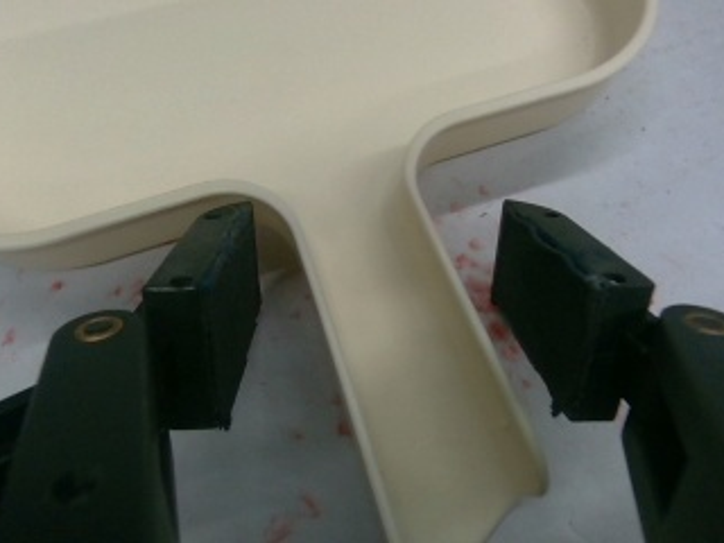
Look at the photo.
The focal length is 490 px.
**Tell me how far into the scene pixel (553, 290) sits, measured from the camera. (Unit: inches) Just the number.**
3.0

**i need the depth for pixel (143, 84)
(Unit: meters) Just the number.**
0.121

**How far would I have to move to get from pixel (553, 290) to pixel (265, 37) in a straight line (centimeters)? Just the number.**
10.2

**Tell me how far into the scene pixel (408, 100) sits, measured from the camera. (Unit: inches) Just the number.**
4.7

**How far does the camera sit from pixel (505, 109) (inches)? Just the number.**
3.8

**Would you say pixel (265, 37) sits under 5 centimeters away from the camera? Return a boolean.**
False

